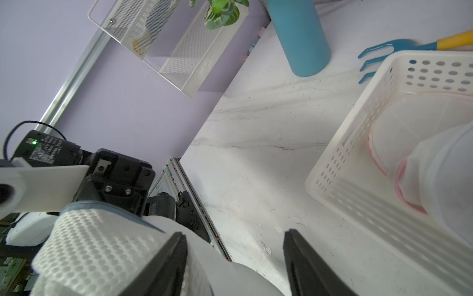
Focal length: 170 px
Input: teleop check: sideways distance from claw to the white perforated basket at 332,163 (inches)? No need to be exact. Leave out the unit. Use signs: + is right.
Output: 7
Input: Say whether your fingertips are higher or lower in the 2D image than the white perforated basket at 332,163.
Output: lower
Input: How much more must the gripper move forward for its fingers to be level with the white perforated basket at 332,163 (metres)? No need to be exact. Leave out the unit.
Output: 0.18
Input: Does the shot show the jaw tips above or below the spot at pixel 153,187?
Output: below
